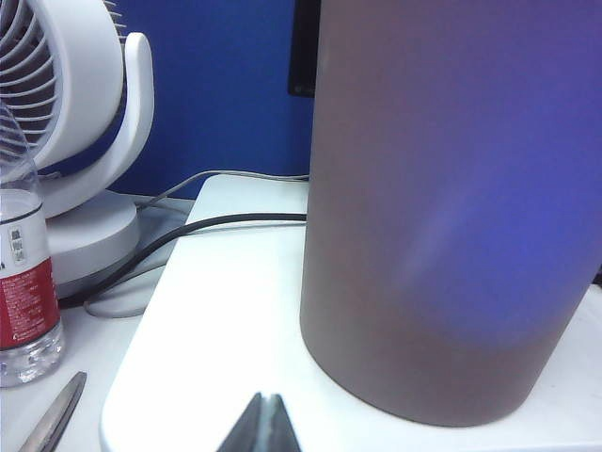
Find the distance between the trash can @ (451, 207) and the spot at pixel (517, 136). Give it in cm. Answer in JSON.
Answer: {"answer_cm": 3.8}
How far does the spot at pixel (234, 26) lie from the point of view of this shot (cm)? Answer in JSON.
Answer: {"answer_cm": 55.2}
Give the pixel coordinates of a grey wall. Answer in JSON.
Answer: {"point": null}
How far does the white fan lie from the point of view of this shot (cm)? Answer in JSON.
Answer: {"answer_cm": 31.7}
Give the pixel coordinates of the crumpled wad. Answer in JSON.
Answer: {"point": null}
